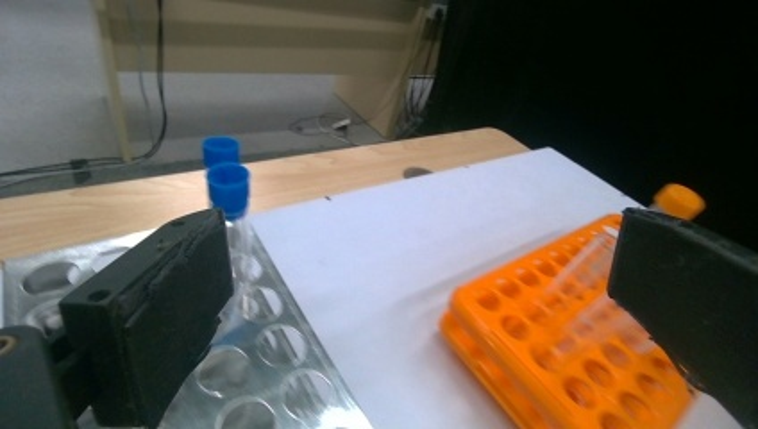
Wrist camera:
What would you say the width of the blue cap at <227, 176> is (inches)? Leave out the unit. 0.5
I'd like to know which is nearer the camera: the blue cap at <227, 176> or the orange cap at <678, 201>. blue cap
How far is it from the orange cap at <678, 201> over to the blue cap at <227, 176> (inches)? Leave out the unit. 10.0
